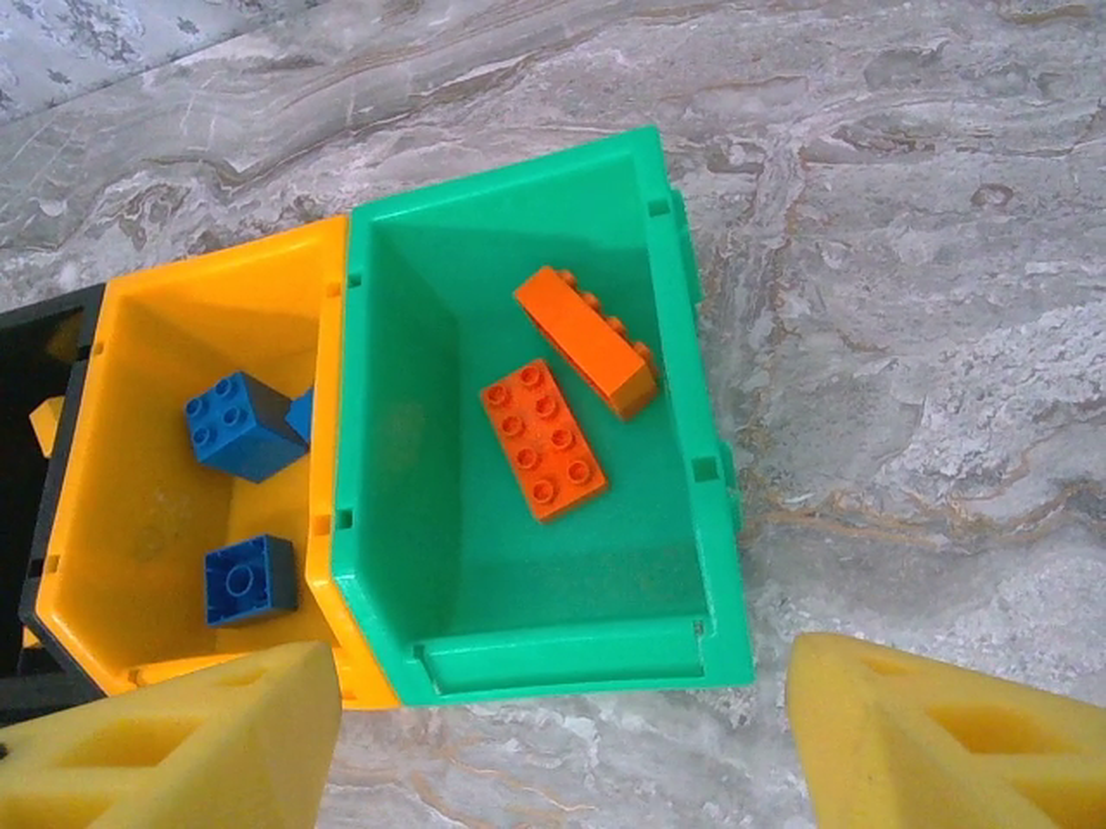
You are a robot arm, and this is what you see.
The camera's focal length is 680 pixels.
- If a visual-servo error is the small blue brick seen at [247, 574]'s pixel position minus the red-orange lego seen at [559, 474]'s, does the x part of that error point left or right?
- left
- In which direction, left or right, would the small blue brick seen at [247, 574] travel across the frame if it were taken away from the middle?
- left
